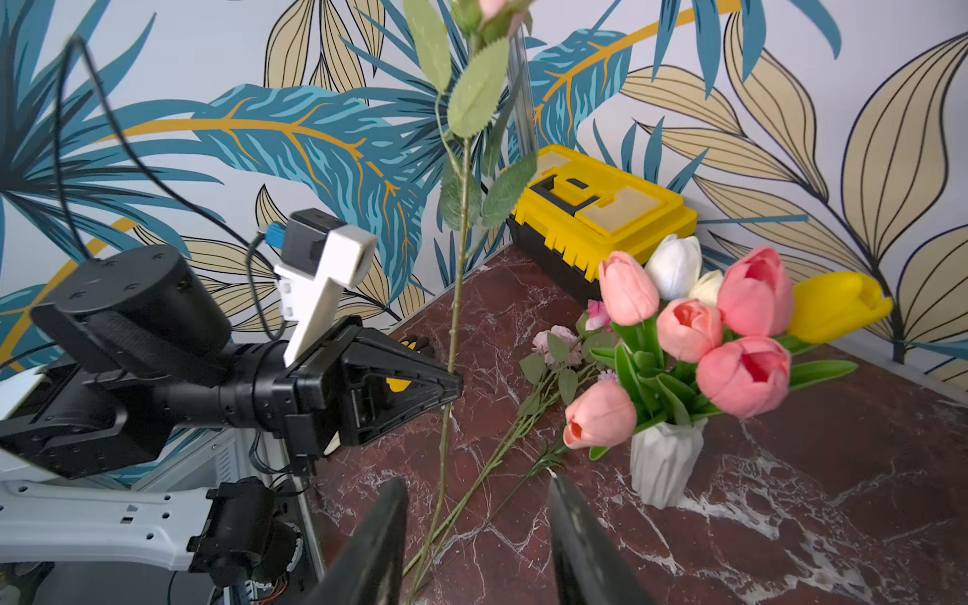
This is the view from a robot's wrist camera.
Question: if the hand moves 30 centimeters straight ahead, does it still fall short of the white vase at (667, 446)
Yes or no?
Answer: No

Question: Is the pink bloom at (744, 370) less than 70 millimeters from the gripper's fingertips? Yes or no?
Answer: No

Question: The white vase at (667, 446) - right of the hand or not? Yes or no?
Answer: Yes

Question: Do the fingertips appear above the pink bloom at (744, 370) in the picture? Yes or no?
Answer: No

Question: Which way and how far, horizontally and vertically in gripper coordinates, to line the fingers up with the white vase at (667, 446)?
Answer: Right: 17.2 centimeters and down: 16.2 centimeters

